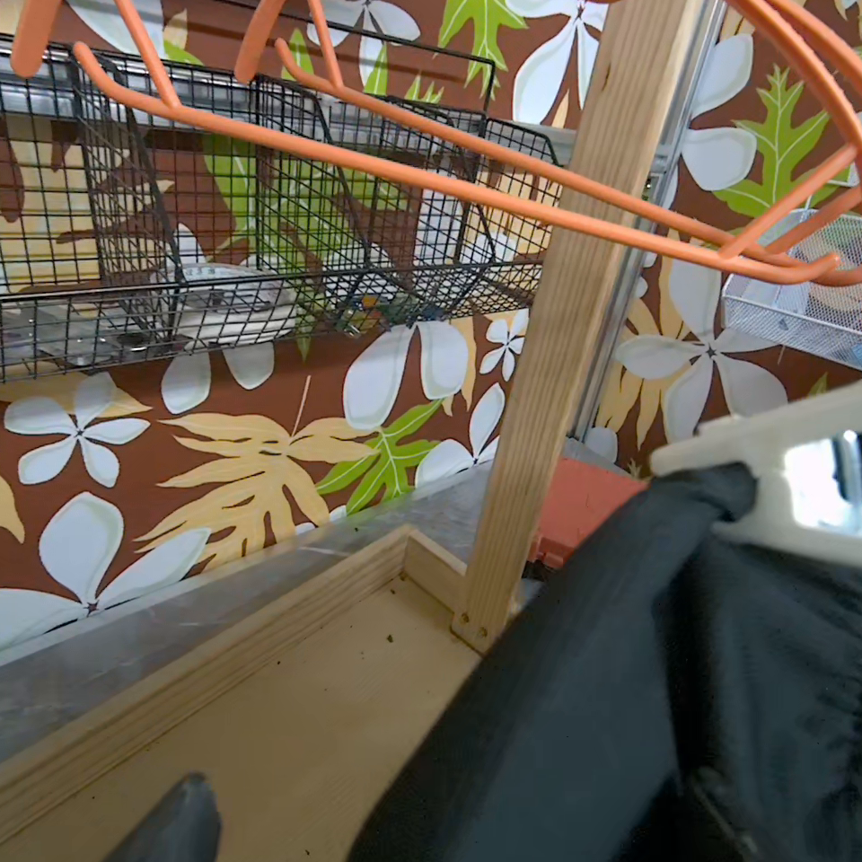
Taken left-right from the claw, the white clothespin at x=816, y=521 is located 5.7 cm to the right.
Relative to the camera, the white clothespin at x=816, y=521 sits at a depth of 9.2 cm.
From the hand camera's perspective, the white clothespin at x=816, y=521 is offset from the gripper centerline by 4.0 cm up.
